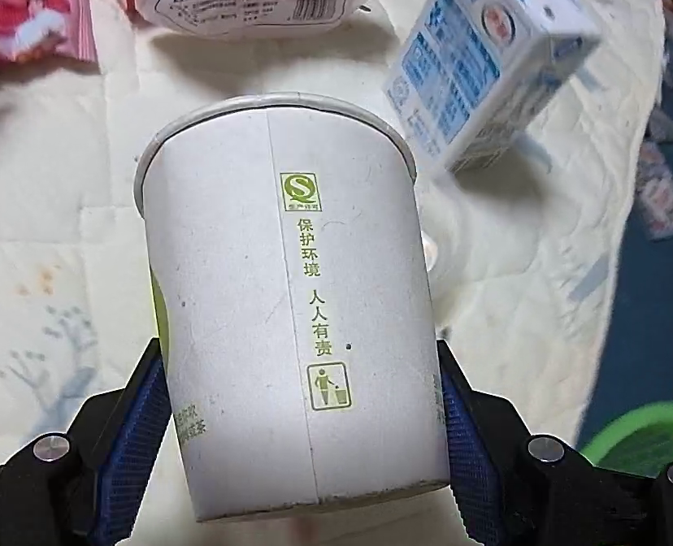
please estimate depth for the spot at (610, 540)
Measure in cm.

6.6 centimetres

Please tell me the depth of the spot at (280, 386) as seen from the camera. Measure in cm.

8.2 centimetres

When you look at this picture and think about how far things are from the camera, which would you say is nearer, the spot at (553, 310) or the spot at (492, 486)?

The spot at (492, 486)

Determine whether the spot at (387, 19) is positioned farther from the camera than the spot at (25, 326). Answer yes or no.

Yes

Checking: how far is the spot at (367, 75) from my camera right now? Measure in cm.

23.9 centimetres

